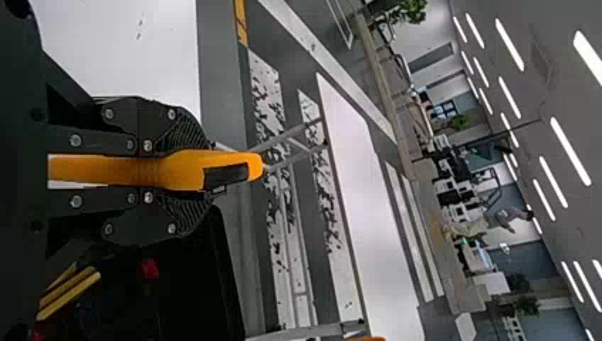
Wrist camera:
Prompt: Which has the larger distance to the camera, the point at <565, 130> or the point at <443, 256>? Reply in plain English.
Response: Of the point at <565, 130> and the point at <443, 256>, the more distant from the viewpoint is the point at <443, 256>.

Prompt: Is the point at <270, 40> more distant from the camera than 6.7 m? Answer yes or no.
Response: No

Prompt: What's the camera's distance to the point at <567, 141>? Reply in plain English.
Response: The z-distance from the camera to the point at <567, 141> is 4.91 m.

Prompt: For the log: distance between the point at <470, 205> and the point at <419, 225>? Reply in plain English.
Response: The direct distance between the point at <470, 205> and the point at <419, 225> works out to 3.81 m.

Prompt: Camera distance of the point at <470, 205>? Reply in plain English.
Response: From the look of it, the point at <470, 205> is 8.46 m from the camera.

Prompt: For this image, determine the depth of the point at <270, 64>. Reply in plain English.
Response: The photo places the point at <270, 64> at a depth of 2.73 m.

Prompt: Is the point at <419, 225> nearer than 3 m to the camera or not? Answer yes or no.
Response: No

